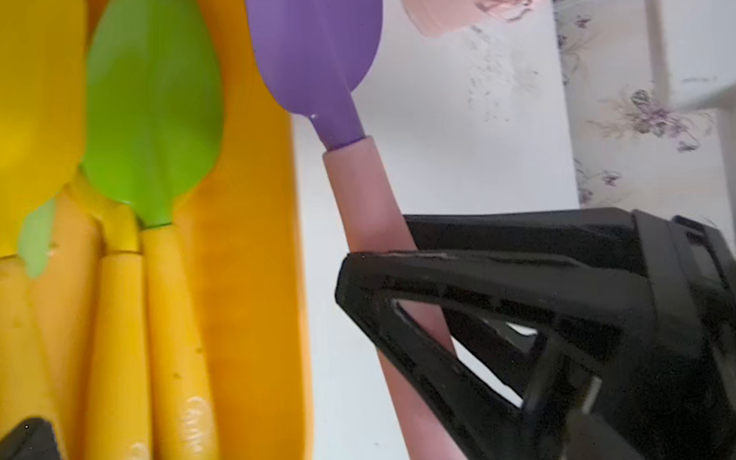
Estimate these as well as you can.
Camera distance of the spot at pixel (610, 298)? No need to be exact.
Roughly 14 cm.
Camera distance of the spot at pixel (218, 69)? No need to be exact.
Roughly 26 cm.
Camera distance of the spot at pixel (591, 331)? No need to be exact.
Roughly 14 cm.
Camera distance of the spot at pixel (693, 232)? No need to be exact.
Roughly 17 cm.
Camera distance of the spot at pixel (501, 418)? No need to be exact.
Roughly 16 cm.
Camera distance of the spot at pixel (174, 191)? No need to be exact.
Roughly 26 cm.
